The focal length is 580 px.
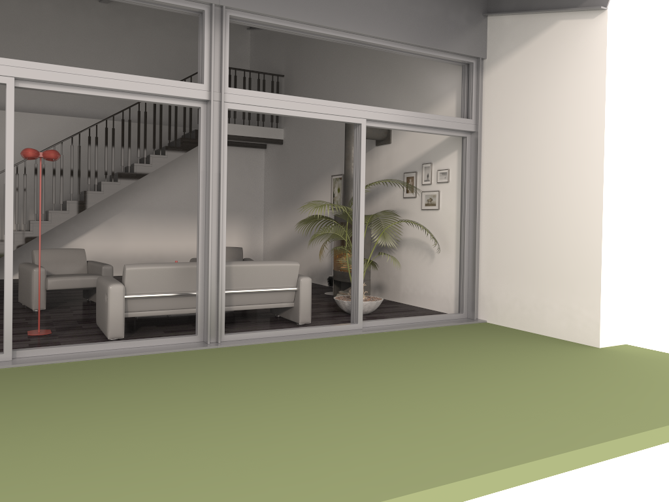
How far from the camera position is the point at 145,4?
5067mm

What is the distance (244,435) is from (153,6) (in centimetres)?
383

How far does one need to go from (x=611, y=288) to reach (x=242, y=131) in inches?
307

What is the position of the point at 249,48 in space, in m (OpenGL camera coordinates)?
(-1.99, 4.22, -13.54)

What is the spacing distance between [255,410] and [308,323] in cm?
281

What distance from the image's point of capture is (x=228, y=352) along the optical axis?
4994 mm

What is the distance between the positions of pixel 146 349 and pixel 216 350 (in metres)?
0.60

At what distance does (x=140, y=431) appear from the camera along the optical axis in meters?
3.12

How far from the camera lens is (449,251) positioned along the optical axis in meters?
7.31

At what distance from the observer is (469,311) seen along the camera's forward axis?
6847 mm

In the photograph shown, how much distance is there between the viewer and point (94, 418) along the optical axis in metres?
3.32

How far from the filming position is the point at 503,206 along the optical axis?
6.52 m

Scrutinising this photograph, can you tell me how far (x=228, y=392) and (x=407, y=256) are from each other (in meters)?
4.63

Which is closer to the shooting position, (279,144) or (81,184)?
(81,184)

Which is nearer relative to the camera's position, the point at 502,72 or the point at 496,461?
the point at 496,461

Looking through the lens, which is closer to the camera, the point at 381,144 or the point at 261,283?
the point at 261,283

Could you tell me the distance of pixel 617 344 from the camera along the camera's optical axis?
18.2 ft

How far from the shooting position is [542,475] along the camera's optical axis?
2854 mm

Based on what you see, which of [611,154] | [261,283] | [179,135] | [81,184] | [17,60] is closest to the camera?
[17,60]

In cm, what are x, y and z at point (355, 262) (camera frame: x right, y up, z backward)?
(22, -36, -610)

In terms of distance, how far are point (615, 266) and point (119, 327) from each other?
15.4ft

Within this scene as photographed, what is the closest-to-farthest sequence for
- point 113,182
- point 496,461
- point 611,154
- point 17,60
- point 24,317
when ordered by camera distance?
point 496,461, point 17,60, point 611,154, point 24,317, point 113,182

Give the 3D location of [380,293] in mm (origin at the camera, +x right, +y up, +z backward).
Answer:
(690, -967, -8669)
